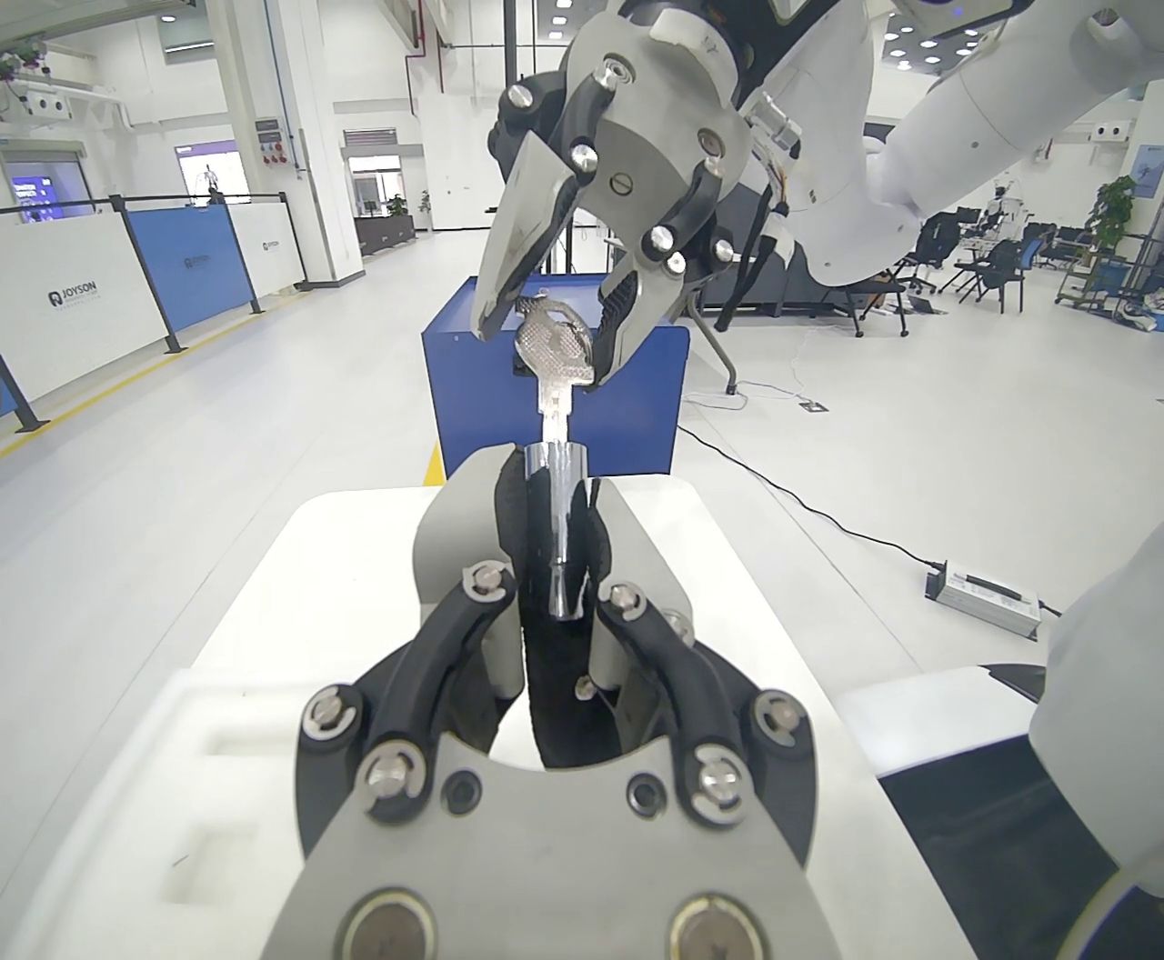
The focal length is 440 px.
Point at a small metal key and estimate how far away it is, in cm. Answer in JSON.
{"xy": [556, 351], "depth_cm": 14.2}
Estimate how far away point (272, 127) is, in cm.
447.6
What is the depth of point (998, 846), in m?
0.50
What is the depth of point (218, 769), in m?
0.30
